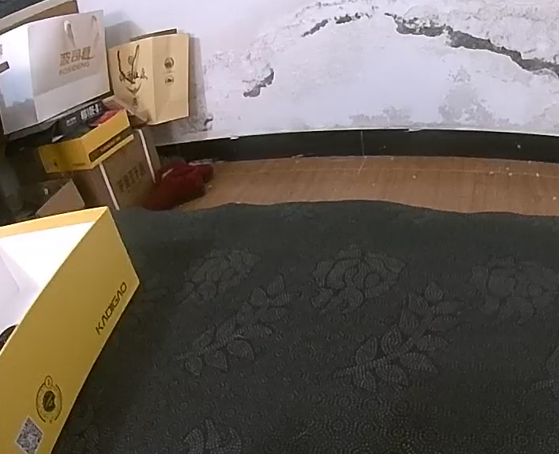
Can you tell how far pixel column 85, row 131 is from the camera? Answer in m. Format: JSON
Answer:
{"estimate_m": 1.50}
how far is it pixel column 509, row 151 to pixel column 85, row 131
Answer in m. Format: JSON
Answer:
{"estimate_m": 1.45}
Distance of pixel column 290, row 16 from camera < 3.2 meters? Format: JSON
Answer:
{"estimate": true}
